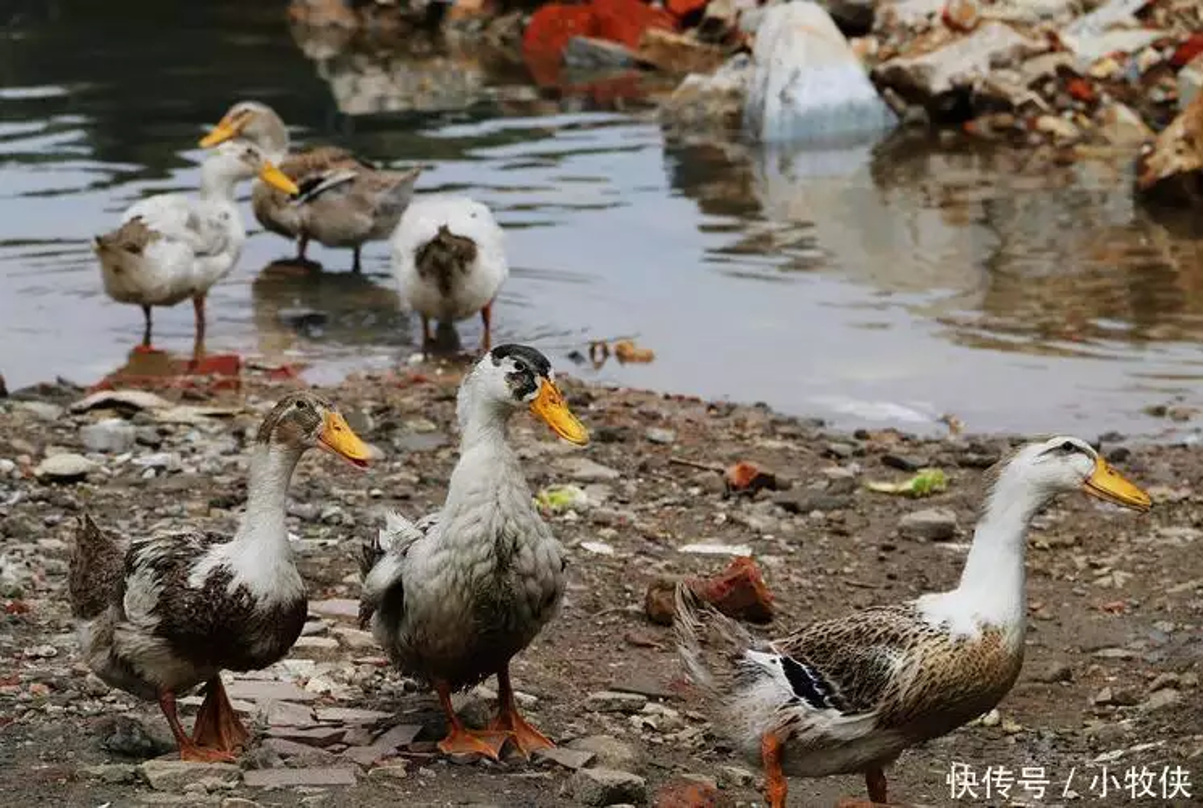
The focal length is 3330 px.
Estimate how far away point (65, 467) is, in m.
13.887
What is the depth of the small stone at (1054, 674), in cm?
1156.2
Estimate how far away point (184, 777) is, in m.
8.867
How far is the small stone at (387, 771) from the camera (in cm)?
918.0
